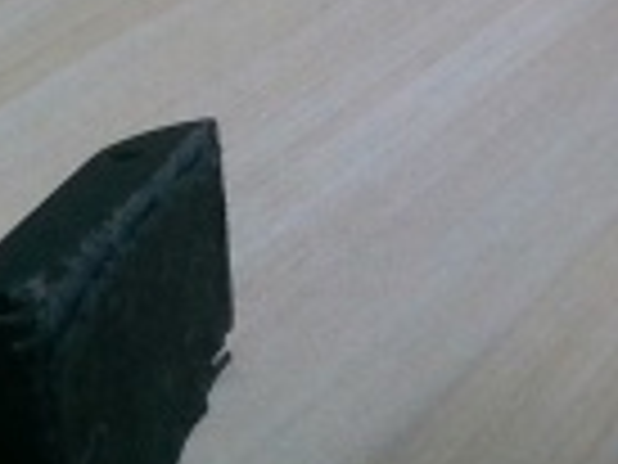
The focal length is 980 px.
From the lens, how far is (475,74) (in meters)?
0.170

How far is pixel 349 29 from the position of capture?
175mm

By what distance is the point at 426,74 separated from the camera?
0.170 metres

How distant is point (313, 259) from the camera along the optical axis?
153 millimetres

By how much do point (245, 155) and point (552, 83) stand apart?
0.180ft

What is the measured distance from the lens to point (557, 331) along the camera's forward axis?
0.146m

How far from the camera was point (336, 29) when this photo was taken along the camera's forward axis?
17.5 cm

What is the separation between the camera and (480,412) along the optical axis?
5.55 inches

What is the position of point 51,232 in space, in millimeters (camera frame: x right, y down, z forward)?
(-19, 0, 78)

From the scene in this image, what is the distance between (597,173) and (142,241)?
0.100 m

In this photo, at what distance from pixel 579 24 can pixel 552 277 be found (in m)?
0.054

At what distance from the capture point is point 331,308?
14.9cm

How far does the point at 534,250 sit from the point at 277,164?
0.043 metres

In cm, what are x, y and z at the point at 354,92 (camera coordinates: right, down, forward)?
(0.8, -2.4, 16.8)

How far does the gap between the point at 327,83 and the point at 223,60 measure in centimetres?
1.8

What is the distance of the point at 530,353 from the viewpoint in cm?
14.5

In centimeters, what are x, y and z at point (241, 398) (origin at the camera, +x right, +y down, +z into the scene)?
(-0.8, 2.3, 14.3)

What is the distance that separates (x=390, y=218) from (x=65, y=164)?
51mm

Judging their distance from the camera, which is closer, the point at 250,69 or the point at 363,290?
the point at 363,290
